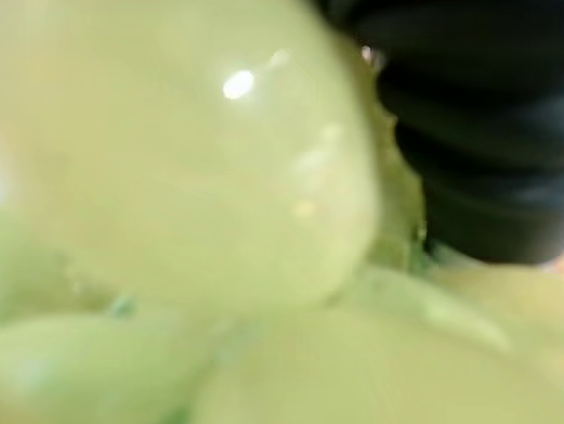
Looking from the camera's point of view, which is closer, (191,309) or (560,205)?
(560,205)

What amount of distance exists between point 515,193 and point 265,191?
0.052 meters

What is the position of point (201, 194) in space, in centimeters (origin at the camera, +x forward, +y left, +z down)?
(8.3, 1.9, -0.4)

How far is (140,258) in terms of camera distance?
0.098 metres

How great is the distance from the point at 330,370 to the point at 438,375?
29 mm

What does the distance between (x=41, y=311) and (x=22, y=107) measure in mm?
74

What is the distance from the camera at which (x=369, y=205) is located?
96mm

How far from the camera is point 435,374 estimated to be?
0.088 metres

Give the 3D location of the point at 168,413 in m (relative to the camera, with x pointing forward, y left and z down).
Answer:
(0.099, 0.033, 0.059)

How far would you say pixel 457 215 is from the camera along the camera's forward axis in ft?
0.260

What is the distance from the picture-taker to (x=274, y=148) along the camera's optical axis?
0.297 feet

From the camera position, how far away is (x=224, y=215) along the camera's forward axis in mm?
83

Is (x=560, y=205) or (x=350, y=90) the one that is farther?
(x=350, y=90)

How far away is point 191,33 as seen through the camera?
0.292 feet

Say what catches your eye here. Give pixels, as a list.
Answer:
- grapes (175, 161)

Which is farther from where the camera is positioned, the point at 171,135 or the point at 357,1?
the point at 171,135

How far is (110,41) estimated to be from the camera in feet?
0.282

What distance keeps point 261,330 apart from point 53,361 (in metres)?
0.065
